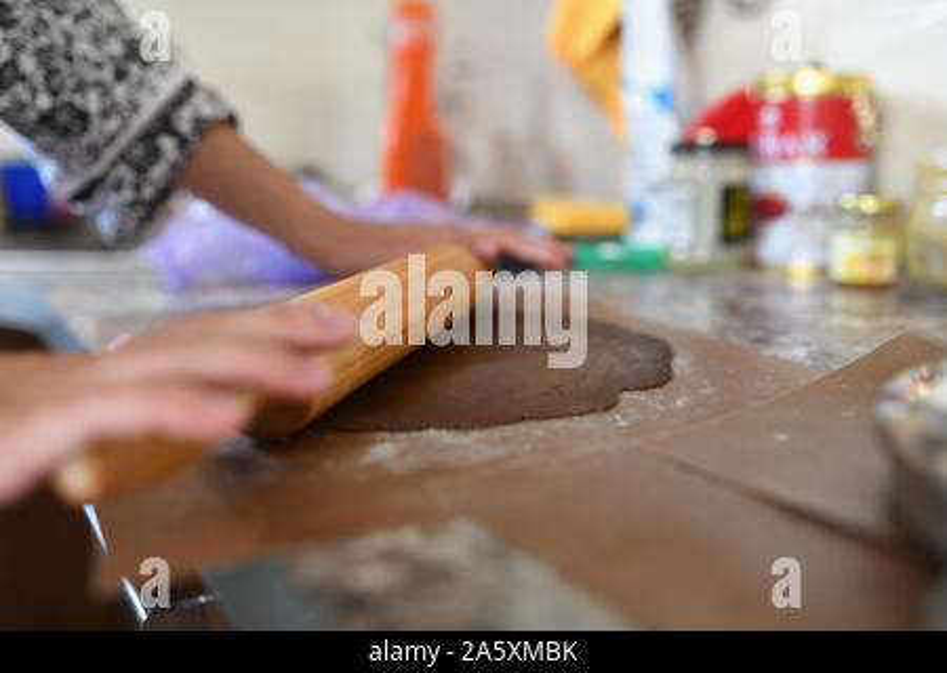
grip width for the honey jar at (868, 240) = 6 cm
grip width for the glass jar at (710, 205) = 8 cm
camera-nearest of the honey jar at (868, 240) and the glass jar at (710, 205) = the honey jar
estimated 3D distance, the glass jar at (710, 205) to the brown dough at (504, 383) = 58 cm
